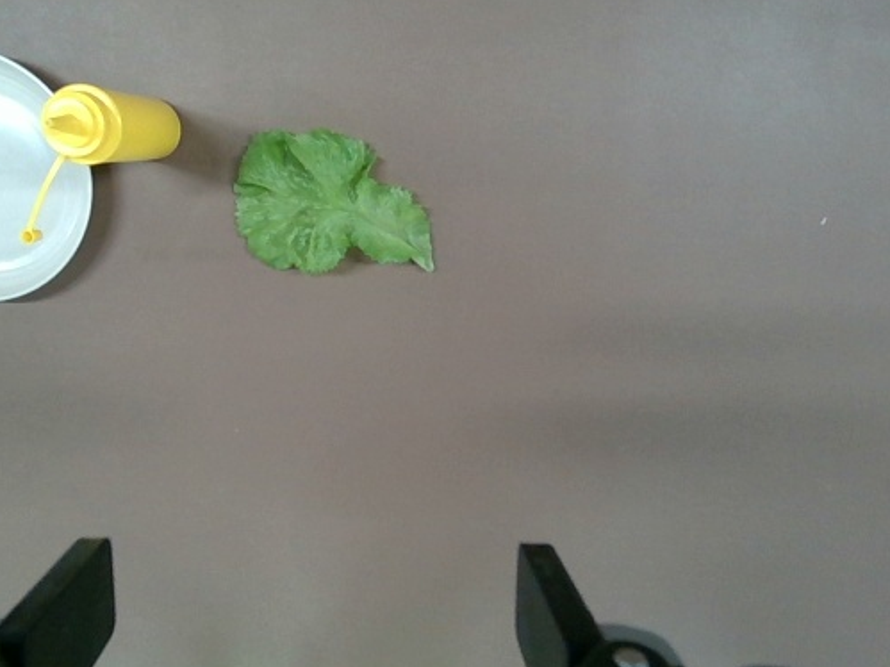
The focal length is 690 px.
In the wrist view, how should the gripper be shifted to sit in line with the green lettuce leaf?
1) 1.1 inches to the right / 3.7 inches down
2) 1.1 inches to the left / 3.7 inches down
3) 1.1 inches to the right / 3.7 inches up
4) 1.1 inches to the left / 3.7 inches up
4
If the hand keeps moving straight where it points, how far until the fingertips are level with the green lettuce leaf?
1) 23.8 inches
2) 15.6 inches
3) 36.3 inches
2
